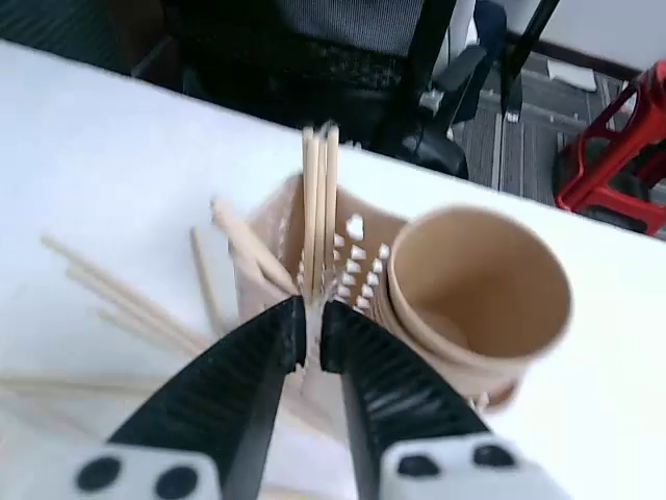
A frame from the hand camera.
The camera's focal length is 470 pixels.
Which is further off, the basket @ (x=265, y=240) or the red stool @ (x=613, y=146)?

The red stool

Which is further off, pixel (x=490, y=232) or pixel (x=561, y=480)?

Pixel (x=561, y=480)

Which is further off, pixel (x=333, y=218) or pixel (x=614, y=464)?

Pixel (x=614, y=464)

Which is further off, pixel (x=209, y=336) or pixel (x=449, y=268)?

Pixel (x=209, y=336)

Tell me the distance from the camera to pixel (x=381, y=397). I need it in m.

0.098 metres

If you stretched a string from the red stool @ (x=613, y=146) straight to pixel (x=449, y=268), how long would it be? I need it in m.

1.186 metres

